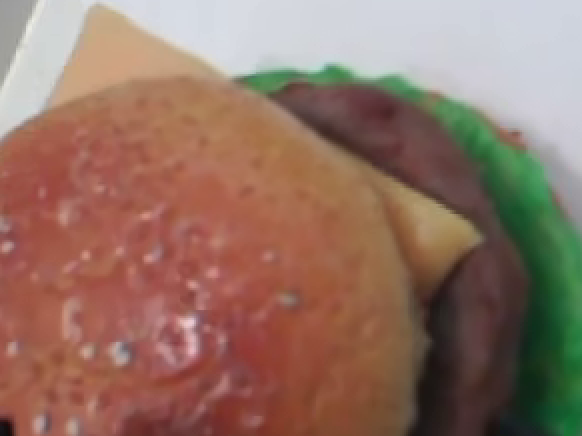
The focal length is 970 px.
Estimate how far from the lens pixel (479, 37) is. (in cm)
Answer: 19.7 cm
Say which is nearer to the lens: pixel (547, 7) or pixel (283, 351).
Answer: pixel (283, 351)
How far does the camera sit from pixel (395, 363) in cm?
Answer: 13.7 cm
I'm wondering how far pixel (283, 351) is from pixel (487, 389). (in cm)
Answer: 3.4 cm
I'd like the distance from the camera to pixel (231, 423). (in cm)
Answer: 13.0 cm
Not the pixel distance, the real one: how far is pixel (479, 37) from pixel (383, 391) in cm?
Answer: 8.9 cm
Let me know the depth of pixel (383, 391). (in cm)
Answer: 13.6 cm
